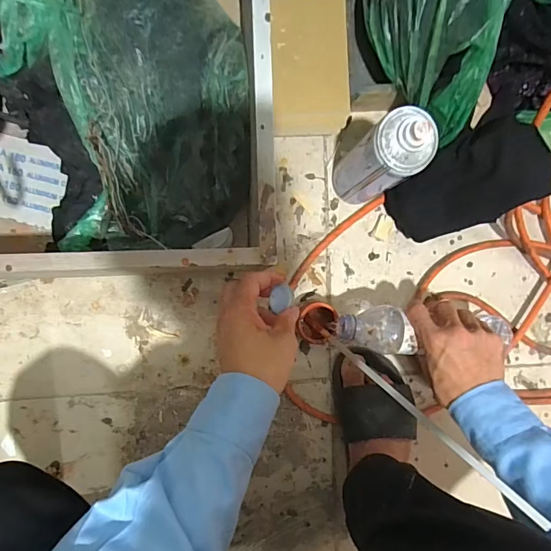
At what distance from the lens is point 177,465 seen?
0.295m

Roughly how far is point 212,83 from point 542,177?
14.92 inches

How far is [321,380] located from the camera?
585mm

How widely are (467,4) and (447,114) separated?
0.321ft

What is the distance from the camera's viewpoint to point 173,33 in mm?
475

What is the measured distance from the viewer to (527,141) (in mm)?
503

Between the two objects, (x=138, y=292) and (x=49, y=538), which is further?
(x=138, y=292)

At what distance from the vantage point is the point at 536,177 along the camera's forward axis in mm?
503

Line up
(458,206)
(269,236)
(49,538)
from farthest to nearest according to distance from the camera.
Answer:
(458,206)
(269,236)
(49,538)

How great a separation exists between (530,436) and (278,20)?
0.514 meters

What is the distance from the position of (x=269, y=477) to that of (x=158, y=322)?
0.273 m

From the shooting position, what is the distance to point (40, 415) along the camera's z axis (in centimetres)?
52.9

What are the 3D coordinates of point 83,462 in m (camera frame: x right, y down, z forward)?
(-0.266, 0.259, 0.531)

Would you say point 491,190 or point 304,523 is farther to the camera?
point 304,523

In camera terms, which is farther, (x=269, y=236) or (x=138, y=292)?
(x=138, y=292)

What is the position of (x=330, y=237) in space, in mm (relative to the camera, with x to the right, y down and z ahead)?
(73, -46, 589)

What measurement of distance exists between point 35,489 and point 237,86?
0.433 m

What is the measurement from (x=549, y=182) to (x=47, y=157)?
57.8 centimetres

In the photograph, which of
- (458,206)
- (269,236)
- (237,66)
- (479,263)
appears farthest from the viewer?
(479,263)

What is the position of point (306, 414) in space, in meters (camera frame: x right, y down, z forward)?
(0.043, 0.202, 0.579)

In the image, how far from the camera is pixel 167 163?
1.590 ft

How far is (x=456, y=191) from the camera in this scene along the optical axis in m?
0.530

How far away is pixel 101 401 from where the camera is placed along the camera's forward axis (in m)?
0.541
